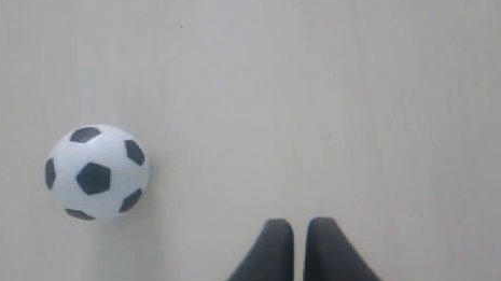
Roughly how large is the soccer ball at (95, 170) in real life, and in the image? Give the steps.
Actual span ≈ 3.4 cm
Edge pixels: (75, 129), (118, 215)
Span in pixels = √((118 − 75)² + (215 − 129)²) = 96 px
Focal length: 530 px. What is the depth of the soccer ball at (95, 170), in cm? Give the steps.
Depth = focal length × actual span / span in pixels = 530 × 3.4 / 96 = 18.8 cm
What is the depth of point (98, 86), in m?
0.214
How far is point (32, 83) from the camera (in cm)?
22.4
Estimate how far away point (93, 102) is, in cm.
21.5
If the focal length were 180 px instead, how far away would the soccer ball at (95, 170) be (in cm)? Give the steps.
Depth = focal length × actual span / span in pixels = 180 × 3.4 / 96 = 6.4 cm
